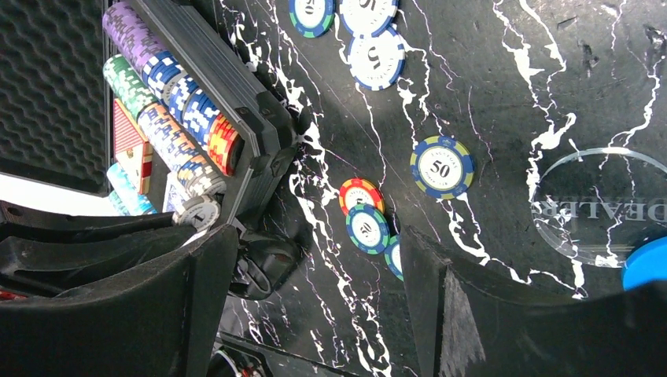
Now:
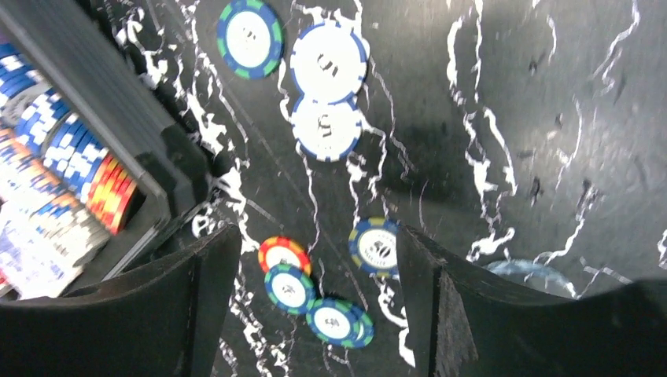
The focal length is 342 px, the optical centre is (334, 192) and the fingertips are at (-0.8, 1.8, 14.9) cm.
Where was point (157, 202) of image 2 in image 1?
[250, 141]
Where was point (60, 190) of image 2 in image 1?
[196, 152]
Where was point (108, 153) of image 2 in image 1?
[219, 112]
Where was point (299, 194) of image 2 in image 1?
[364, 131]
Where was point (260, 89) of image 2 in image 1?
[323, 45]
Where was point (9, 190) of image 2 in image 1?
[166, 154]
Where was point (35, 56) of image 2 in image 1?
[179, 53]
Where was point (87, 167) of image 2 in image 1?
[206, 122]
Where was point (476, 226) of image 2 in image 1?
[531, 121]
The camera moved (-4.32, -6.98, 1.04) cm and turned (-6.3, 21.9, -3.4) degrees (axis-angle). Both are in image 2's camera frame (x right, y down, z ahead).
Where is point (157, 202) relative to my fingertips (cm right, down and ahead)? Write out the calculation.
In image 1: (250, 141)
Lens distortion: small
Corrected for the turn = (250, 141) rotated by (6.3, -21.9, 3.4) degrees = (89, 77)
Parallax in y = 77 - 202 = -125 px
Pixels from centre = 77 - 192 = -115 px
Depth = (focal length × move down - pixels from centre × move ahead) / parallax = (342 × (-6.98) - (-115) × 1.04) / (-125) = (-2387.16 - (-119.6)) / (-125) = -2267.56 / (-125) = 18.1 cm
Right of the camera = (x - centre x) × depth / focal length = (157 - 334) × 18.1 / 342 = -9.4 cm
Down from the camera = (y - centre y) × depth / focal length = (202 - 192) × 18.1 / 342 = 0.5 cm
From the fingertips = (right, down, depth) - fingertips = (-9.4, 0.5, 18.1) - (-0.8, 1.8, 14.9) = (-8.6, -1.3, 3.2) cm
Would closing now pinch that exact spot? no
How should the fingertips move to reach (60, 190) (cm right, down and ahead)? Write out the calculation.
In image 1: (196, 152)
Lens distortion: small
Corrected for the turn = (196, 152) rotated by (6.3, -21.9, 3.4) degrees = (4, 80)
Parallax in y = 80 - 190 = -110 px
Pixels from centre = 80 - 192 = -112 px
Depth = (focal length × move down - pixels from centre × move ahead) / parallax = (342 × (-6.98) - (-112) × 1.04) / (-110) = (-2387.16 - (-116.48)) / (-110) = -2270.68 / (-110) = 20.6 cm
Right of the camera ≈ -16.7 cm
Down from the camera ≈ -0.1 cm
From the fingertips = (right, down, depth) - fingertips = (-16.7, -0.1, 20.6) - (-0.8, 1.8, 14.9) = (-15.9, -1.9, 5.7) cm
Would closing now pinch that exact spot? no
